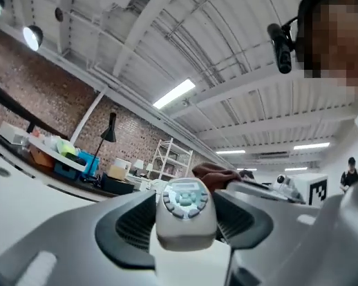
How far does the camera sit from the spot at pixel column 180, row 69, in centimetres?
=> Approximately 192.0 centimetres.
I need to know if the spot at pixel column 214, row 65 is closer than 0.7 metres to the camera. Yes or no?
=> no
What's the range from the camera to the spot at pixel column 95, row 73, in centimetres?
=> Roughly 186.5 centimetres from the viewpoint.
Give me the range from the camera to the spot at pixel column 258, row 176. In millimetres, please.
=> The camera is 4705 millimetres from the spot at pixel column 258, row 176.
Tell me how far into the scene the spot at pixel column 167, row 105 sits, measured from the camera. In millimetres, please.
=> About 3097 millimetres from the camera.
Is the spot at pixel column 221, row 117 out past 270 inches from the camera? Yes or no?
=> no
